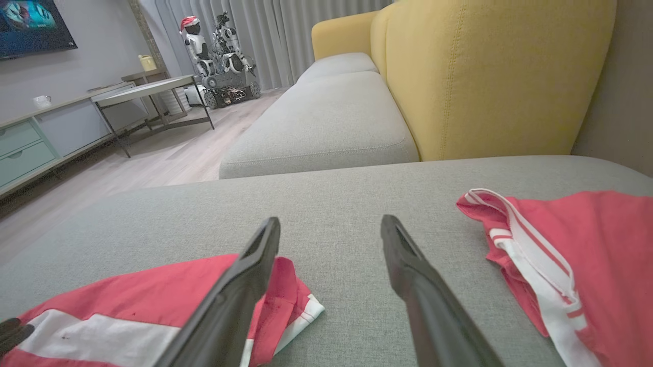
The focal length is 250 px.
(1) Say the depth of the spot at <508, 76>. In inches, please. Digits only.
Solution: 17.9
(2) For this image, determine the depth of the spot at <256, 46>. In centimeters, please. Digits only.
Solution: 338.1
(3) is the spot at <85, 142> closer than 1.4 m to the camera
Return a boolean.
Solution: false
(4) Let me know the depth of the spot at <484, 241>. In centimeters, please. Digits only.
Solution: 26.5
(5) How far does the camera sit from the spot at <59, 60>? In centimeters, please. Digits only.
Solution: 203.4
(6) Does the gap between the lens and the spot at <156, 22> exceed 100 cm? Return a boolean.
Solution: true
